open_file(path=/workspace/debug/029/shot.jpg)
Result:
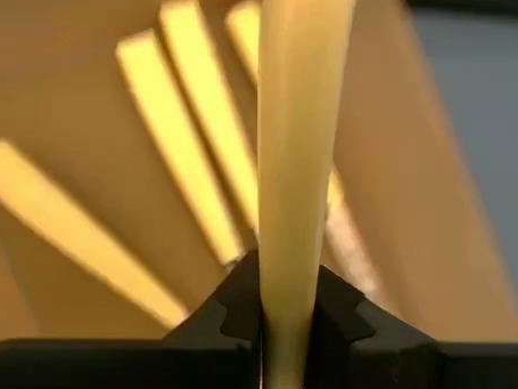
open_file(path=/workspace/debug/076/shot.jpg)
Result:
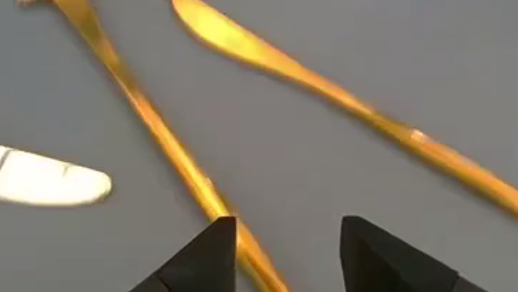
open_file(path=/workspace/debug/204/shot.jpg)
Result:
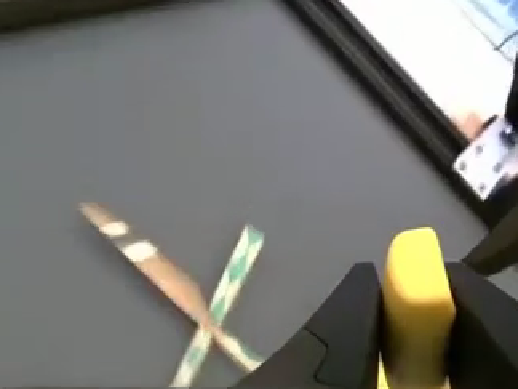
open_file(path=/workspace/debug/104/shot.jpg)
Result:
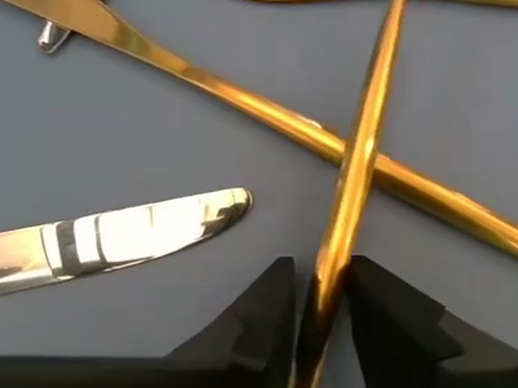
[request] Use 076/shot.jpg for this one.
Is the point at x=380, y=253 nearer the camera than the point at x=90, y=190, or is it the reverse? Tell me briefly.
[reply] Looks like the point at x=380, y=253.
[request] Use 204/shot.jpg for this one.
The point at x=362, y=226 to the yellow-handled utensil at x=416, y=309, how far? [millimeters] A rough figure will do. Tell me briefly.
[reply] About 355mm.
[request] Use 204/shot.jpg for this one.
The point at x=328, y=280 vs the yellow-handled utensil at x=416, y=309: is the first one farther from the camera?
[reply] Yes
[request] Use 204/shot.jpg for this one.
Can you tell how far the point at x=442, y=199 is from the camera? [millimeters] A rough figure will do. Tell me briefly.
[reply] Close to 505mm.
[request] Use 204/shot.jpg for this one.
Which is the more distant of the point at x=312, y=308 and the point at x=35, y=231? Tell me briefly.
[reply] The point at x=312, y=308, by depth.
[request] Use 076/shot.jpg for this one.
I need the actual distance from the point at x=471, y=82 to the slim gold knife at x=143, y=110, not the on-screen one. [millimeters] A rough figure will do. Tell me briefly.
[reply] Around 145mm, point to point.
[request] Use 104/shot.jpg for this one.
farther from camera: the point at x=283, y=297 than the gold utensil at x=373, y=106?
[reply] No
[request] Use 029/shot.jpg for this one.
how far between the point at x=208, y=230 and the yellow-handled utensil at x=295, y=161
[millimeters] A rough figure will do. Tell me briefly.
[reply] ~123mm
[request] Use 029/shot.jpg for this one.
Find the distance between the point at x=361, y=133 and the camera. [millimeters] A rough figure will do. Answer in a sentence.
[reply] It's roughly 215mm from the lens.
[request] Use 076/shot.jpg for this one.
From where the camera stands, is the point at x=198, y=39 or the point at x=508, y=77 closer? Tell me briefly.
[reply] The point at x=198, y=39, it seems.
